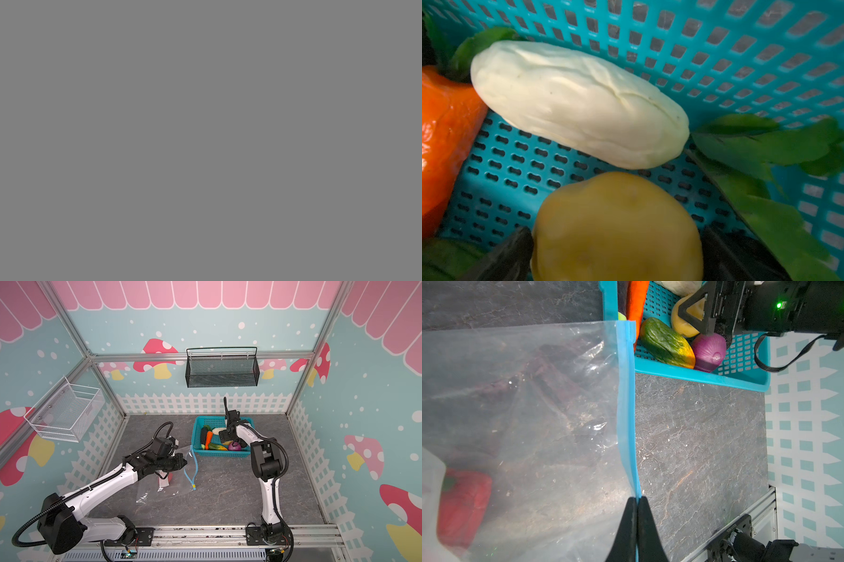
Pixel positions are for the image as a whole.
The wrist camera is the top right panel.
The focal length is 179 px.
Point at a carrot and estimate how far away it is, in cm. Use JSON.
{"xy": [426, 139], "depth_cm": 9.9}
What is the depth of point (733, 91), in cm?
9.9
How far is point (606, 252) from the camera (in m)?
0.079
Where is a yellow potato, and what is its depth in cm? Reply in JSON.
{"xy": [614, 221], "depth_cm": 8.4}
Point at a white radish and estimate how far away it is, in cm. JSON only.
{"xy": [576, 103], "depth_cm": 8.6}
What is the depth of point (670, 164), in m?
0.132
